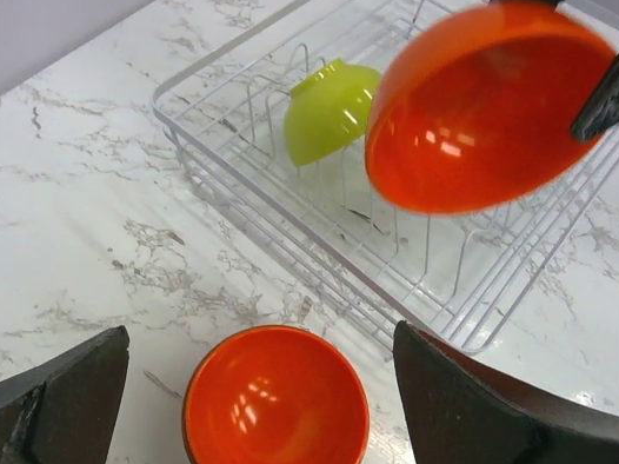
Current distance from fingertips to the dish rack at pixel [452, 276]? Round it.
About 34 centimeters.
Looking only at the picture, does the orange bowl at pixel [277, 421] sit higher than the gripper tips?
No.
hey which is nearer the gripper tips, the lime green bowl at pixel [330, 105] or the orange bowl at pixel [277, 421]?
The orange bowl.
